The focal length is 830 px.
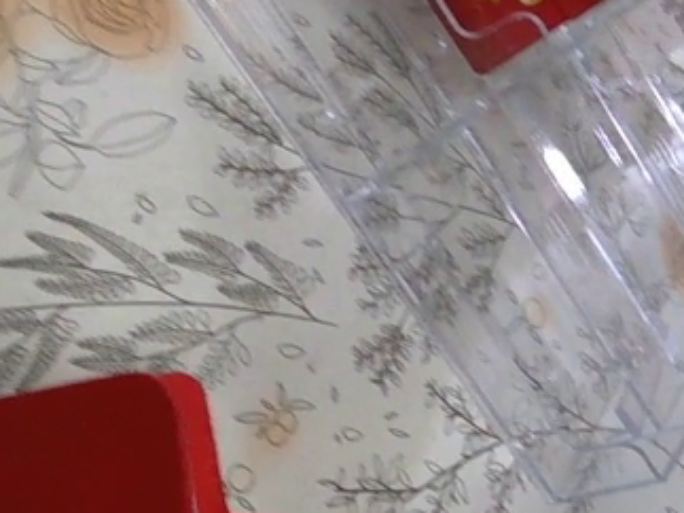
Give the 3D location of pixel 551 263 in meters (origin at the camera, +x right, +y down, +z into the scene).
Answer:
(0.062, 0.002, 0.249)

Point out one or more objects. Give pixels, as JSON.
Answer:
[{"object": "clear tray", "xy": [621, 274]}]

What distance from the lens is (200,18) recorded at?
193 mm

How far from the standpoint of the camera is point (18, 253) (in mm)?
150

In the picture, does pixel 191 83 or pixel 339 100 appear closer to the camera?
pixel 191 83

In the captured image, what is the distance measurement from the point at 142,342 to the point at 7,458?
6.3 cm

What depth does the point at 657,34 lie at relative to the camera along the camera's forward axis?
211 millimetres

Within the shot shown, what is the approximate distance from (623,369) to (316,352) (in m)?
0.117

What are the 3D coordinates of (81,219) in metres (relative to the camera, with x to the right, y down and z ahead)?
(-0.051, -0.007, 0.160)

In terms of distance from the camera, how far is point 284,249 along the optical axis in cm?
18.8

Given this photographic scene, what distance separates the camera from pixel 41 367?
14.7cm

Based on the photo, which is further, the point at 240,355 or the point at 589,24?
the point at 589,24

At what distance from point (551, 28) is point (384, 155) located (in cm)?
5.1

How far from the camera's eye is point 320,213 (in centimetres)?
19.8

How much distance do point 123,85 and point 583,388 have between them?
153mm

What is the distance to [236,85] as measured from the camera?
194mm

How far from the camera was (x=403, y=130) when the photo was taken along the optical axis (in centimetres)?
22.4

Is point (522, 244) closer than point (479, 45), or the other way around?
point (479, 45)
